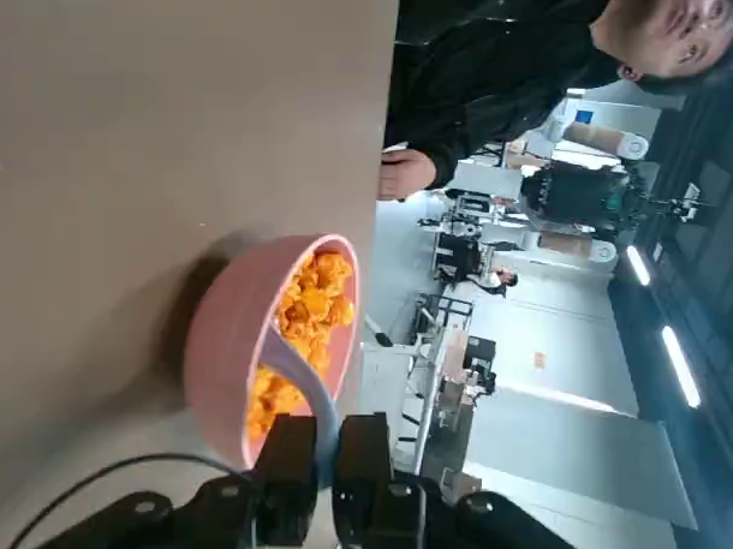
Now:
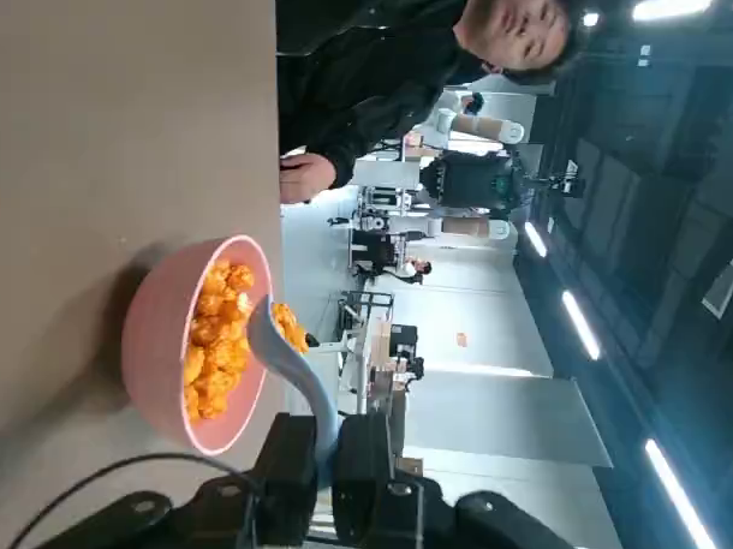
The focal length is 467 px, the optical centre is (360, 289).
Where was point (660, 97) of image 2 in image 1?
out of view
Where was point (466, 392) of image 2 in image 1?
[538, 416]
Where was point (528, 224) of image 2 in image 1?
[631, 247]
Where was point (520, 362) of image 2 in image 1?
[602, 395]
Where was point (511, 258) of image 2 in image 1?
[606, 282]
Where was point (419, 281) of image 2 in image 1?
[503, 293]
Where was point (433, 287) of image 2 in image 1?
[516, 302]
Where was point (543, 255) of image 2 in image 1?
[645, 283]
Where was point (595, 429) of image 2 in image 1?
[681, 483]
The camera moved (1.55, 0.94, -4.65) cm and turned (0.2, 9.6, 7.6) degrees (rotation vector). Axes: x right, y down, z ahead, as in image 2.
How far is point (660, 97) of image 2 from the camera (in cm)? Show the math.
In image 1: out of view, so can't triangulate
Depth ≈ 543.6 cm
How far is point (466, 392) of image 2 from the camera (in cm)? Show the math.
In image 1: (538, 416)
Lens distortion: small
Corrected for the turn = (538, 416) rotated by (-0.2, -9.6, -7.6) degrees = (468, 393)
Disparity in x = 468 − 466 = 2 px, too small to triangulate
Depth ≈ 630.2 cm
